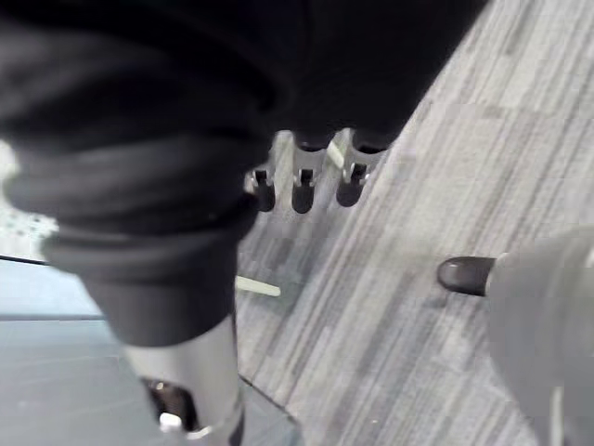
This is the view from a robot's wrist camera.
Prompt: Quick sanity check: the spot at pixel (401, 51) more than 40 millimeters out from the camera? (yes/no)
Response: Yes

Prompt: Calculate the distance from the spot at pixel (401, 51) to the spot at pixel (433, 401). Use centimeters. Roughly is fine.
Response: 63 centimeters

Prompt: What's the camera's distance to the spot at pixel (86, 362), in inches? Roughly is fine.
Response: 19 inches

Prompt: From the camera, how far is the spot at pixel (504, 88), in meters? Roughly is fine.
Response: 0.54 meters

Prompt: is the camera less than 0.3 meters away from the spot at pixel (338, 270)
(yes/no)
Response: No

